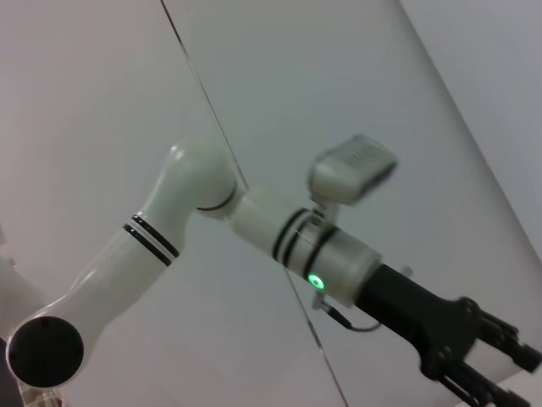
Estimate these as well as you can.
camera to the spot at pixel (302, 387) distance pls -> ~82.0 cm
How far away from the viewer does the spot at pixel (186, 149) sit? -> ~50.5 cm
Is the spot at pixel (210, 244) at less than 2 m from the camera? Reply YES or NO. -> YES
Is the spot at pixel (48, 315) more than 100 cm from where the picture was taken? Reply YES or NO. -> NO
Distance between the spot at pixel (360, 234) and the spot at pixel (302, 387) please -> ~26.5 cm
